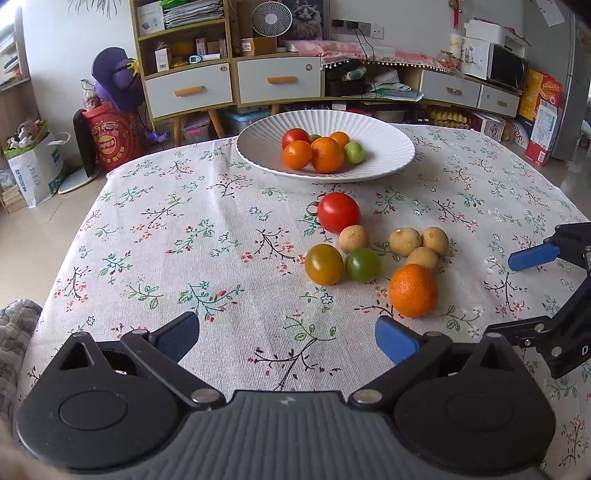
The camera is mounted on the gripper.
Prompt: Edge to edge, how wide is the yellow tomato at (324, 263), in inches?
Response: Probably around 1.1 inches.

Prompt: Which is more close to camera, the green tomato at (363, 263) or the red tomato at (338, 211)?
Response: The green tomato is nearer the lens.

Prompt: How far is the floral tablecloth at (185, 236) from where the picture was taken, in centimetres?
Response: The floral tablecloth at (185, 236) sits about 24.3 centimetres away.

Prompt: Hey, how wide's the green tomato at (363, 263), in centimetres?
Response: 2.6 centimetres

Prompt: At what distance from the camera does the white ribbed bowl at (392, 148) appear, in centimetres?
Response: Its depth is about 29.4 centimetres.

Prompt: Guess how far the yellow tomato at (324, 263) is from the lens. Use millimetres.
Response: Depth: 186 millimetres.

